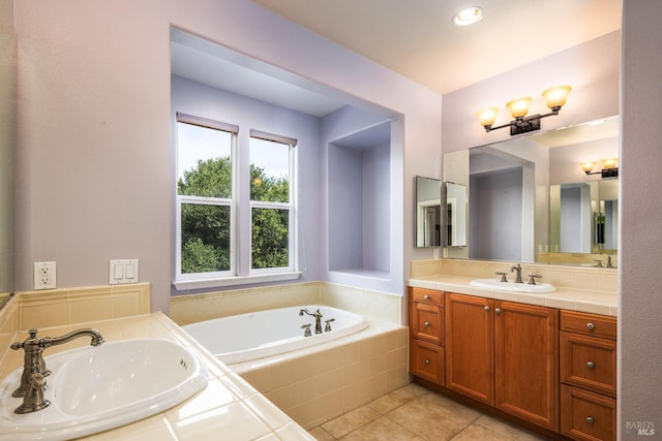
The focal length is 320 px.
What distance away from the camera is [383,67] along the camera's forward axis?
2.67 meters

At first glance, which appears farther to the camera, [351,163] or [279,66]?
[351,163]

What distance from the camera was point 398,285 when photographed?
281 cm

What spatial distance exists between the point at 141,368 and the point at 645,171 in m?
2.00

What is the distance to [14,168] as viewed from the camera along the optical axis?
1.27 metres

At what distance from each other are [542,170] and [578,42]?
0.91 metres

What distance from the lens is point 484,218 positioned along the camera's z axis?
9.51 feet

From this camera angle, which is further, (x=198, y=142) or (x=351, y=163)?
(x=351, y=163)

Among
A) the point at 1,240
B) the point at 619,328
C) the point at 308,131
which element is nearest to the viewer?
the point at 1,240

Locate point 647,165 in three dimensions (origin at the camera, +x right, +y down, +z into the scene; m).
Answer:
(1.22, -0.21, 1.23)

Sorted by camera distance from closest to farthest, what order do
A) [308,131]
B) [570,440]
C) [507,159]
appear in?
1. [570,440]
2. [507,159]
3. [308,131]

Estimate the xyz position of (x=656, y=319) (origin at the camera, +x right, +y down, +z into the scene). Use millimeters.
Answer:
(1218, 372, 1199)

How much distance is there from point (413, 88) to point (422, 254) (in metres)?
1.52

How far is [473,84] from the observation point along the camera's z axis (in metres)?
2.90

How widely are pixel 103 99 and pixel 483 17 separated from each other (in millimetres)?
2207

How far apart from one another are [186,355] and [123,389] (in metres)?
0.23

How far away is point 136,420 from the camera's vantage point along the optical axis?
27.9 inches

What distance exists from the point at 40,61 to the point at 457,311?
2.80m

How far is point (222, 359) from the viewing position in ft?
6.07

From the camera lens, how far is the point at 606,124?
221 cm

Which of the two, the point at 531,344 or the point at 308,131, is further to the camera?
the point at 308,131

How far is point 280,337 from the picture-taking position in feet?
10.3

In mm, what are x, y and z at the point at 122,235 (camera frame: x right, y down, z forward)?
(-984, 73, 1513)
